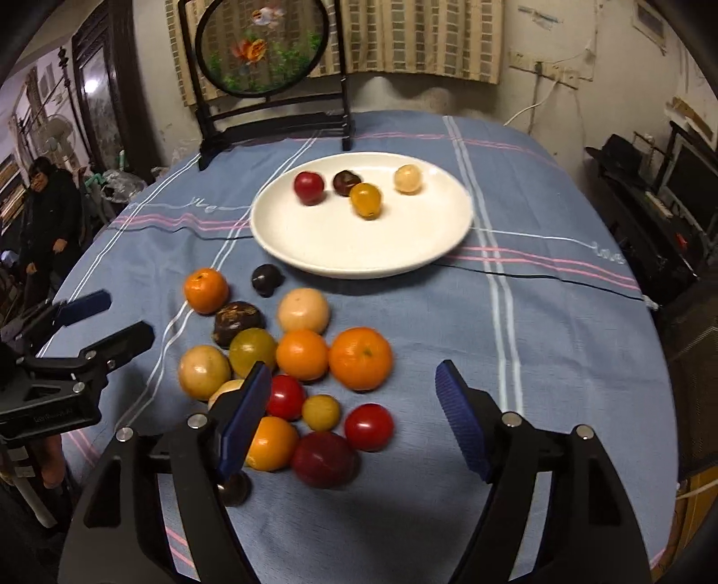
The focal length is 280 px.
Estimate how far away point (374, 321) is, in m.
0.23
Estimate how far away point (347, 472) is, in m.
0.14
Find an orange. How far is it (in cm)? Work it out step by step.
Position in the image: (360, 357)
Opposite edges: (328, 359), (393, 359)
Size in pixels = 393 − 328 = 65 px
Real size ≈ 4.5 cm
Depth = focal length × real size ÷ size in pixels = 280 × 4.5 ÷ 65 = 19.4 cm
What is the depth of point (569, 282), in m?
0.23
